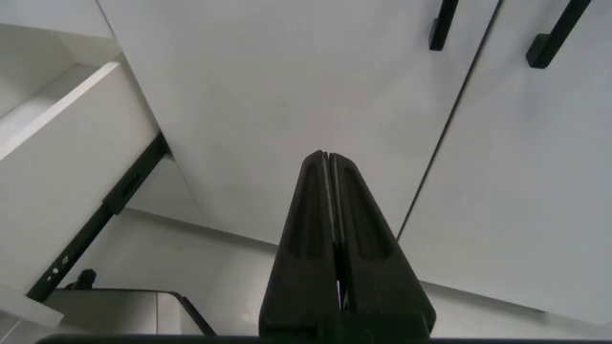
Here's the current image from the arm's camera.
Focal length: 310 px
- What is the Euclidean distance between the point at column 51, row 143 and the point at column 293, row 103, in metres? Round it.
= 0.28
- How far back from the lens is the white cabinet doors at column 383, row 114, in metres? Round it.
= 0.35
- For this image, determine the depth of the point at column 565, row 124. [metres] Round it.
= 0.31
